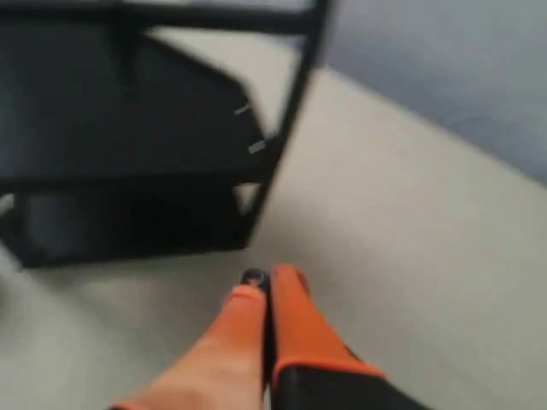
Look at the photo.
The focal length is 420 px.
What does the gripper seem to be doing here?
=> Holding or reaching for a small dark object
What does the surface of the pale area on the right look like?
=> It looks smooth and plain, with no clear pattern on it.
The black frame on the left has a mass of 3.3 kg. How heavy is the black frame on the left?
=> 3.3 kg
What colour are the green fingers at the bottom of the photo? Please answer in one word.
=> Orange
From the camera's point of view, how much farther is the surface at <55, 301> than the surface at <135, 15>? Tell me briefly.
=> It's 19.3 cm deeper.
